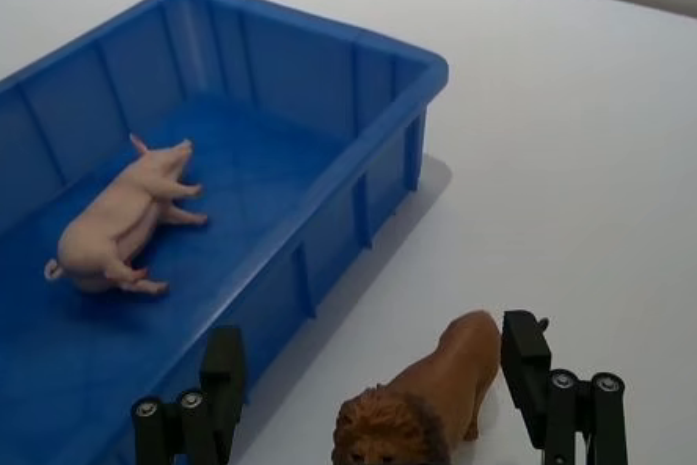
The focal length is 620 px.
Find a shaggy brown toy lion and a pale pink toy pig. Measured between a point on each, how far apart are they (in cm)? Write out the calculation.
Shaggy brown toy lion: pixel (440, 387), depth ≈ 19.7 cm
Pale pink toy pig: pixel (115, 233), depth ≈ 27.9 cm
Difference across the image ≈ 14.2 cm
Depth difference = 27.9 − 19.7 = 8.2 cm
Straight-line distance = √(difference across the image² + depth difference²) = √(14.2² + 8.2²) = 16.4 cm
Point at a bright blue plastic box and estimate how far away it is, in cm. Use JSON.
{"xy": [327, 250], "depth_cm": 26.7}
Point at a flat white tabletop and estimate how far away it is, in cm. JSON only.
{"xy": [672, 194], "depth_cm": 33.0}
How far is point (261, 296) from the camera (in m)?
0.228
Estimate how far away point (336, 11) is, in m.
0.485
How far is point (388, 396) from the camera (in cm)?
17.4
